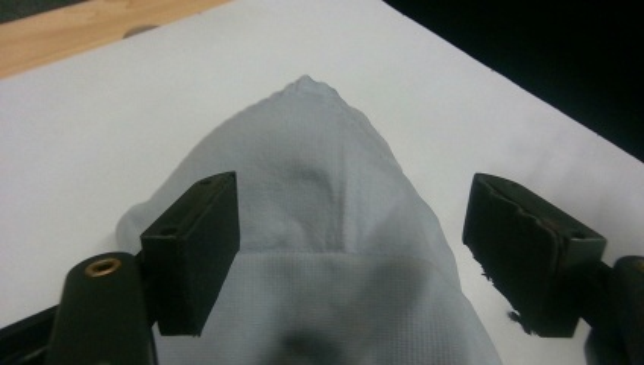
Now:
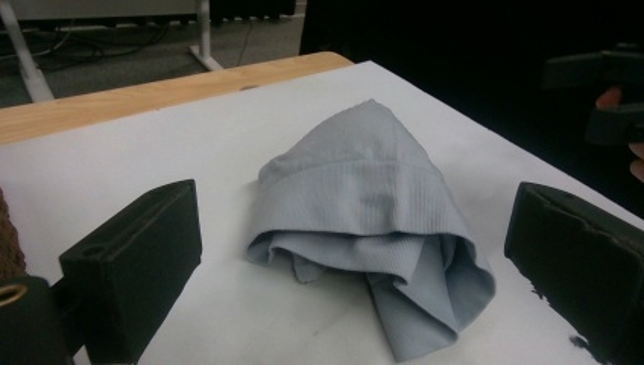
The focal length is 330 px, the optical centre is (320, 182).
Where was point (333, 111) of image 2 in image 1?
[268, 63]
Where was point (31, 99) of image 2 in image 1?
out of view
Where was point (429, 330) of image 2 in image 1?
out of view
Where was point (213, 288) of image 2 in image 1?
out of view
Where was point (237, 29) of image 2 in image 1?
out of view
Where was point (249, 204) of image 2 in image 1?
hidden
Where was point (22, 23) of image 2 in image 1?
out of view
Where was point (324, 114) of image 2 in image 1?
[254, 71]
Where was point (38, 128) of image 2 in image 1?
out of view
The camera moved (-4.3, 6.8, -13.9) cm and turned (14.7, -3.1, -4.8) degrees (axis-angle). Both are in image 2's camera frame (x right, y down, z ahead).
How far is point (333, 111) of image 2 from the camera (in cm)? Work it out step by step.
In image 1: (268, 63)
Lens distortion: small
Corrected for the turn = (268, 63) rotated by (-14.7, 3.1, 4.8) degrees = (295, 150)
Disparity in y = 150 - 111 = 39 px
Pixels from centre = 150 - 182 = -32 px
Depth = (focal length * move down - pixels from centre * move ahead) / disparity = (330 * 6.8 - (-32) * (-13.9)) / 39 = (2244 - 444.8) / 39 = 1799.2 / 39 = 46.1 cm
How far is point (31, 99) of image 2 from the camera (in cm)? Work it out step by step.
In image 1: out of view, so can't triangulate
Depth by eye ~ 129.7 cm
